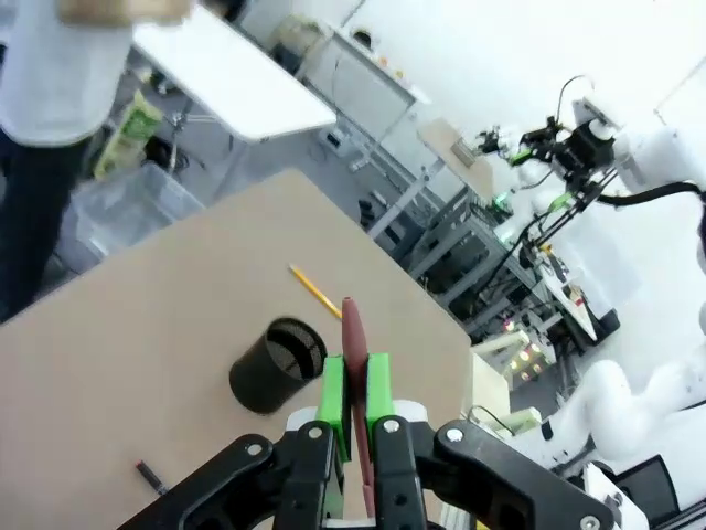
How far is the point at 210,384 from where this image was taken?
45.2 centimetres

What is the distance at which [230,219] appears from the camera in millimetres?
657

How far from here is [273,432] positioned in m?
0.466

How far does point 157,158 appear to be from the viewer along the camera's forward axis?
6.296ft

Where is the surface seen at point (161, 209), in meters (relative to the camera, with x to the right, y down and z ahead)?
(-0.928, -0.317, 1.772)

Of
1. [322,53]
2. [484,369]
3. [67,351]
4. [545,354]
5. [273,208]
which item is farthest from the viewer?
[322,53]

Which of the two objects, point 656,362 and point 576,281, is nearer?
point 576,281

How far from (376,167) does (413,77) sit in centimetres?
99.6

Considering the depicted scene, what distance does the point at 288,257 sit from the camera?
69.9 centimetres

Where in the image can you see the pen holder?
[278, 366]

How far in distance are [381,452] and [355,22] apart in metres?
4.347

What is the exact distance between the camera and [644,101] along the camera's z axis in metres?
2.987

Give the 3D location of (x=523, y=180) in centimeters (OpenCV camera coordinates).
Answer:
(128.3, -71.3, 279.7)

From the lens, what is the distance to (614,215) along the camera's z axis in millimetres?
3611

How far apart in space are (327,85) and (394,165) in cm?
110.6

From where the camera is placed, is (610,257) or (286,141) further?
(286,141)

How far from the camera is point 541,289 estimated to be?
8.714ft

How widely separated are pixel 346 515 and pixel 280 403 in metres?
0.170
